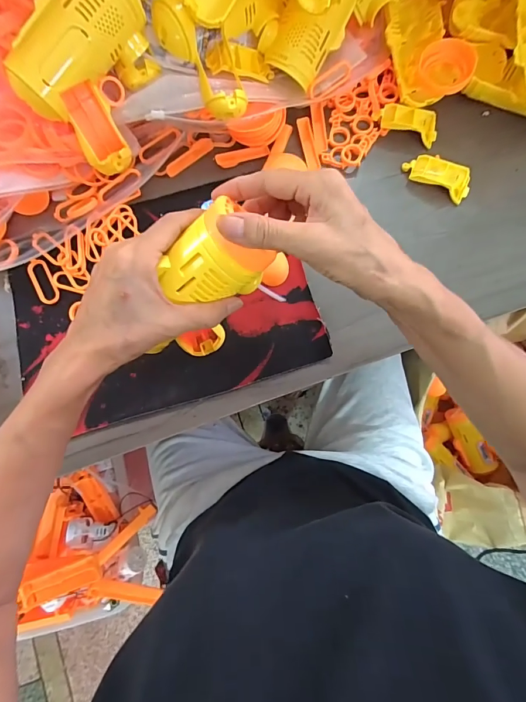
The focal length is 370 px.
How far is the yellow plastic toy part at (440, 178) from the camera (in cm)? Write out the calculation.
Edges: (404, 162), (467, 196)
True size ~ 8.0 cm
Apparent size = sqrt((467 - 404)**2 + (196 - 162)**2) = 72 px
Distance from the camera = focal length * true size / apparent size = 370 * 8.0 / 72 = 41.1 cm
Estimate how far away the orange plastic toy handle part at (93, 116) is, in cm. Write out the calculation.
Edges: (74, 86), (108, 157)
True size ~ 7.8 cm
Apparent size = sqrt((108 - 74)**2 + (157 - 86)**2) = 79 px
Distance from the camera = focal length * true size / apparent size = 370 * 7.8 / 79 = 36.5 cm
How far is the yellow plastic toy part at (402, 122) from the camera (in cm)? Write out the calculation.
Edges: (379, 111), (436, 135)
True size ~ 7.1 cm
Apparent size = sqrt((436 - 379)**2 + (135 - 111)**2) = 62 px
Distance from the camera = focal length * true size / apparent size = 370 * 7.1 / 62 = 42.4 cm
